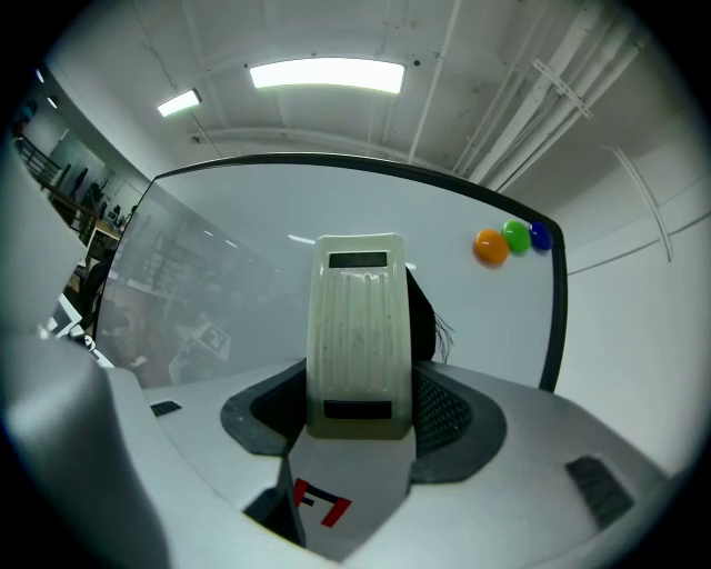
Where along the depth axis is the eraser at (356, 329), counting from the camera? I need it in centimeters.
about 8.3 cm

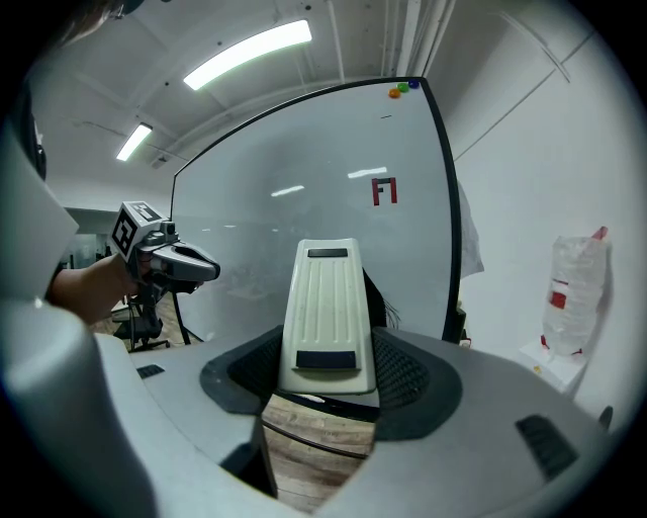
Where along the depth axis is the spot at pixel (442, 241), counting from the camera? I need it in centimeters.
about 25.4 cm

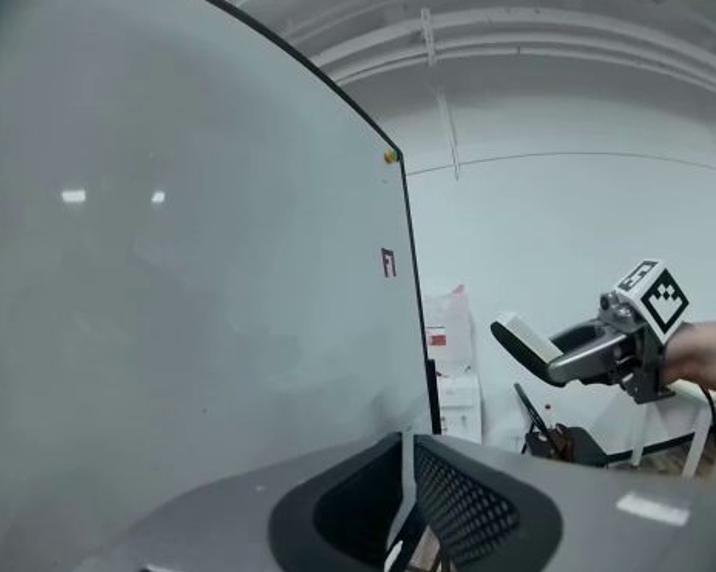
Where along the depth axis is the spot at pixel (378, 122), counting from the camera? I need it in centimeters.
about 165.0 cm

